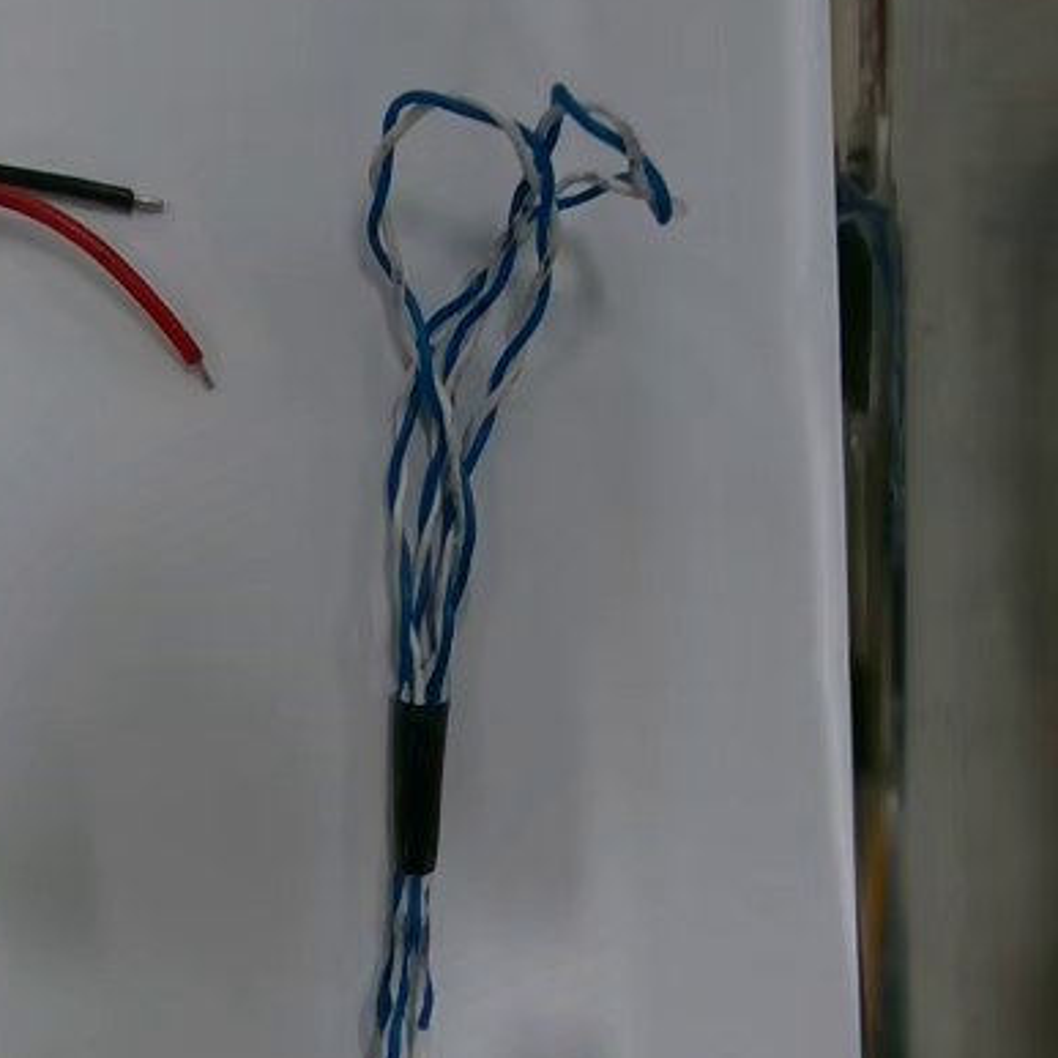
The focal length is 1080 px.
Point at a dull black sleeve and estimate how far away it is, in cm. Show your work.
Position in the image: (422, 783)
Opposite edges: (412, 876), (419, 707)
Apparent span = sqrt((419 - 412)^2 + (876 - 707)^2) = 169 px
Actual span ≈ 2.0 cm
Depth = focal length * actual span / apparent span = 1080 * 2.0 / 169 = 12.8 cm
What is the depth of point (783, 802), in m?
0.123
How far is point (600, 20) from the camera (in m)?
0.106
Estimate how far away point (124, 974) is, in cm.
12.4
